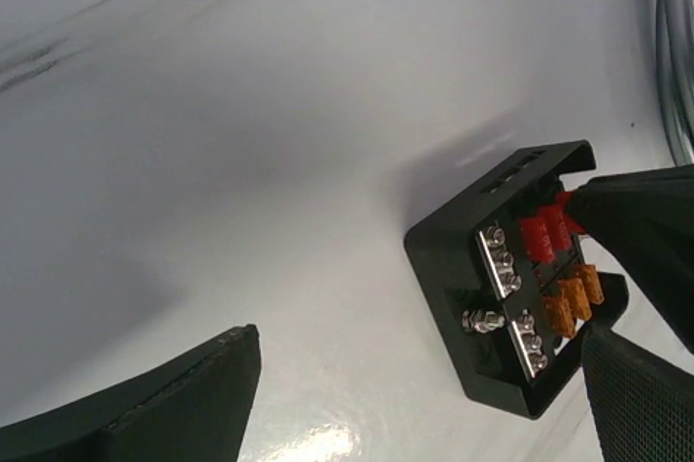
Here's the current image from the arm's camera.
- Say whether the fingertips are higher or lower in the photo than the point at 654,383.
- The fingertips are higher in the photo.
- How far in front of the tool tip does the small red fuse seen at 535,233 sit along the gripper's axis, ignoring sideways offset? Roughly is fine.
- 3 inches more.
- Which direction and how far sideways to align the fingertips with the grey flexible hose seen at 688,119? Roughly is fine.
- Just about 7 inches to the right.
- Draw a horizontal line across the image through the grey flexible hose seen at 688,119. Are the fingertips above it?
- No.
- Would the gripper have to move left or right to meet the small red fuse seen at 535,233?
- Right!
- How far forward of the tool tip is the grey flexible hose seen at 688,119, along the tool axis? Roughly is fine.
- It's 8 inches.
